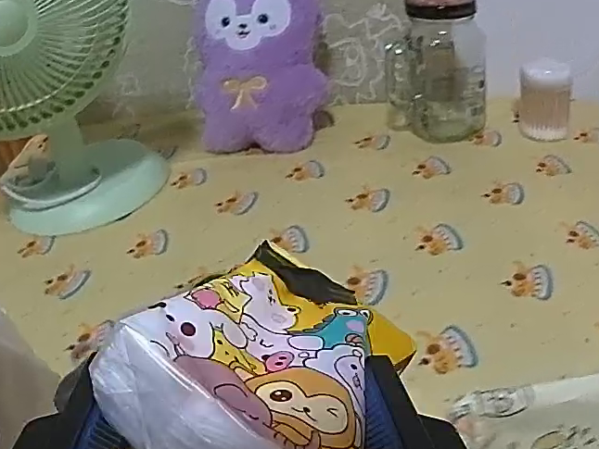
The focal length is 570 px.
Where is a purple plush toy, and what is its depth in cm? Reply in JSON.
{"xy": [261, 86], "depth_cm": 55.2}
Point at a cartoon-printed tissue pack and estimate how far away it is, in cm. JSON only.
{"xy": [231, 382], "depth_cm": 10.3}
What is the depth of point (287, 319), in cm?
12.6
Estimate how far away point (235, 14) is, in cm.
55.0
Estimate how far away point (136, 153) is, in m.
0.59
